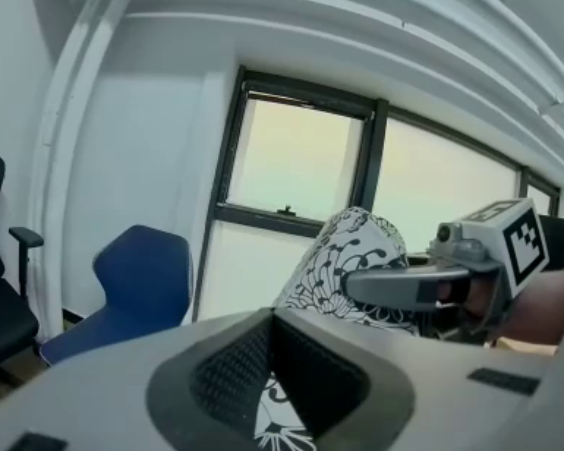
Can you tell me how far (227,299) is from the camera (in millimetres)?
1407

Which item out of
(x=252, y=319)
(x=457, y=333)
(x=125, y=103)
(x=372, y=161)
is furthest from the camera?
(x=372, y=161)

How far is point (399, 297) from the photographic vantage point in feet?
0.55

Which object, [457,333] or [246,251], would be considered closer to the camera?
[457,333]

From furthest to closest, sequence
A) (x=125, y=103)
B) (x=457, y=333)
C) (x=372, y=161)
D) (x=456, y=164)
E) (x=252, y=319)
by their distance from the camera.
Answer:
(x=456, y=164), (x=372, y=161), (x=125, y=103), (x=457, y=333), (x=252, y=319)

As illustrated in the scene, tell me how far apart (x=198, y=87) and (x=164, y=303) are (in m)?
0.99

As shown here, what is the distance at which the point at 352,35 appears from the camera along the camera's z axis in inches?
35.77

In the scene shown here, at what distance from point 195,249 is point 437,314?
113.3 cm

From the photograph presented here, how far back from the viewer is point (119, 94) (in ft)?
2.84

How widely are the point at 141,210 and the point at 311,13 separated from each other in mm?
1352

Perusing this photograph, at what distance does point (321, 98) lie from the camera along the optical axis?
1.20 m

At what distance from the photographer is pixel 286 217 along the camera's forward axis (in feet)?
4.38

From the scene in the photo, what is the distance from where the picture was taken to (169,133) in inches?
36.63

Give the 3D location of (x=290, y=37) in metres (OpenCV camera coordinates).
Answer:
(0.059, -0.962, 0.899)

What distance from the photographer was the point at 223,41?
2.865 ft

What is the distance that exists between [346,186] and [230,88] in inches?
36.68

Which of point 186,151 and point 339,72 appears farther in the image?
point 339,72

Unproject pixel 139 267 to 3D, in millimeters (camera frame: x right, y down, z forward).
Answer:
(-559, 179, 783)

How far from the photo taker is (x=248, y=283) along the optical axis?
55.22 inches

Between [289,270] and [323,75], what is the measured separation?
3.970 feet

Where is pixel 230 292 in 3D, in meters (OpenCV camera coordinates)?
(-0.328, 0.438, 1.401)

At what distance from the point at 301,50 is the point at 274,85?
29.8 cm

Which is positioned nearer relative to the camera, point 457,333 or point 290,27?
point 457,333
